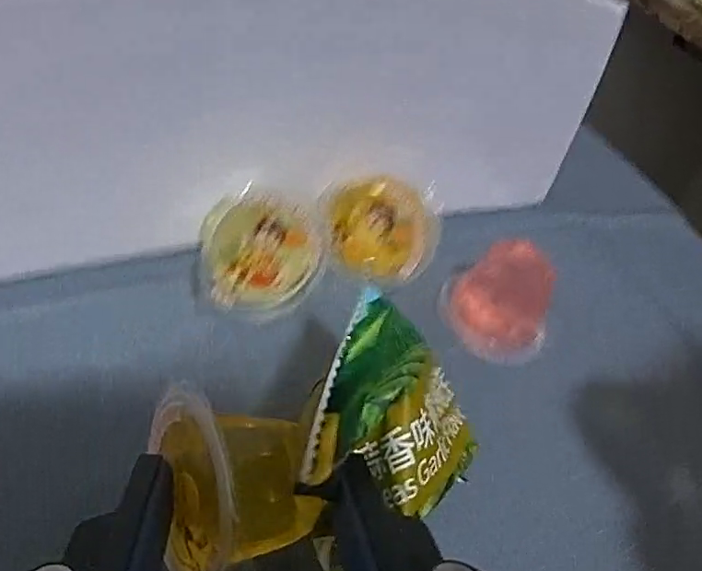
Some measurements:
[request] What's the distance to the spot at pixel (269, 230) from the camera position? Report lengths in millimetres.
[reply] It's roughly 183 millimeters from the lens.
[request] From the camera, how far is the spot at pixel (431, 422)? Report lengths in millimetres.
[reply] Looks like 123 millimeters.
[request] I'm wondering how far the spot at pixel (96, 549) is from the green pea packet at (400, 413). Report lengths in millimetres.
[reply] I get 67 millimeters.
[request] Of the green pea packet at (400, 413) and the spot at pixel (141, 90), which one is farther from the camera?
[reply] the spot at pixel (141, 90)
